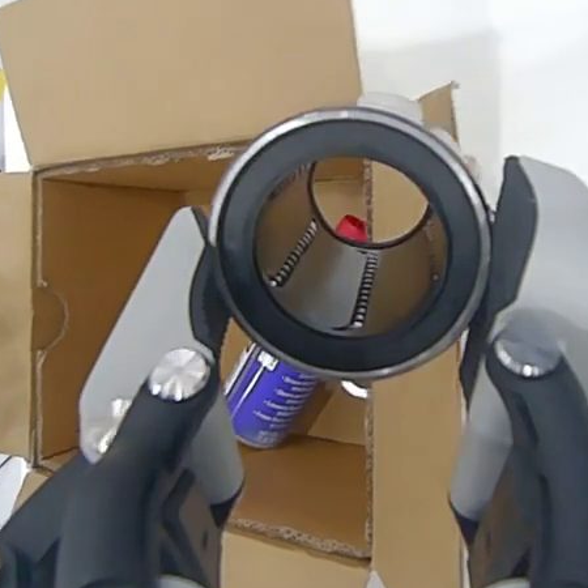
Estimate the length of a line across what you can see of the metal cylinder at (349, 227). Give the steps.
Actual size ≈ 5.0 cm
Edge pixels: (321, 110), (385, 375)
Size in the image = √((385 − 321)² + (375 − 110)²) = 273 px
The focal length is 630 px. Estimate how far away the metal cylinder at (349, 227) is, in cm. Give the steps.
Depth = focal length × actual size / size in the image = 630 × 5.0 / 273 = 11.5 cm
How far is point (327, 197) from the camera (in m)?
0.530
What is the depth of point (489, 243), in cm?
10.4
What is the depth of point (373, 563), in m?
0.322
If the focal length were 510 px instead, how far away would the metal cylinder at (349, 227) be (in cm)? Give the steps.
Depth = focal length × actual size / size in the image = 510 × 5.0 / 273 = 9.3 cm
